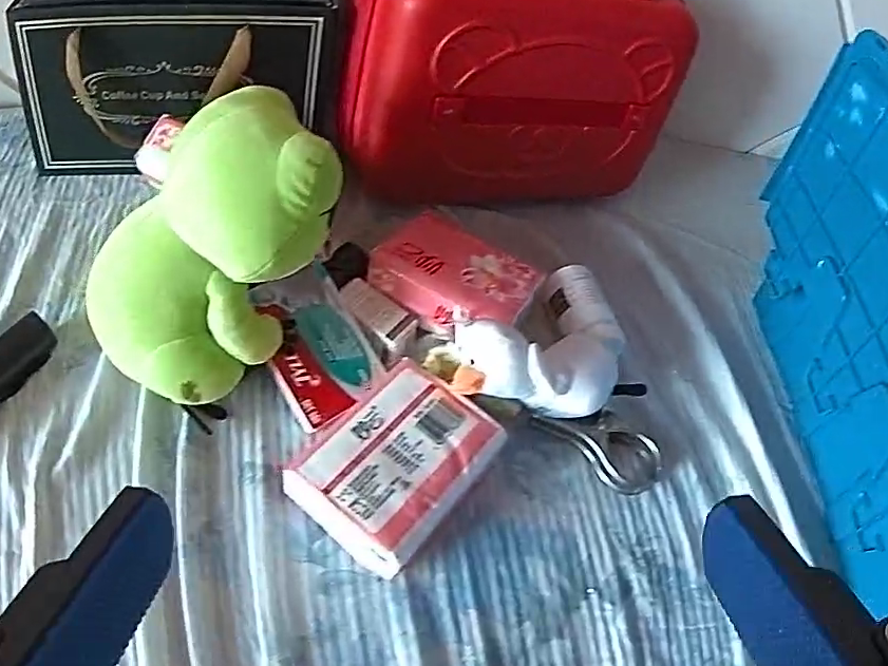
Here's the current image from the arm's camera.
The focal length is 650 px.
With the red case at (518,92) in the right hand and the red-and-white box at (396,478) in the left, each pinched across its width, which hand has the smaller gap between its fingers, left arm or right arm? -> left arm
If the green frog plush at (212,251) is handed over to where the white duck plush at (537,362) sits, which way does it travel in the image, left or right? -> right
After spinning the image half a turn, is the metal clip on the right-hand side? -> no
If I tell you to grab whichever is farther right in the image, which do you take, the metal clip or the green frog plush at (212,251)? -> the metal clip
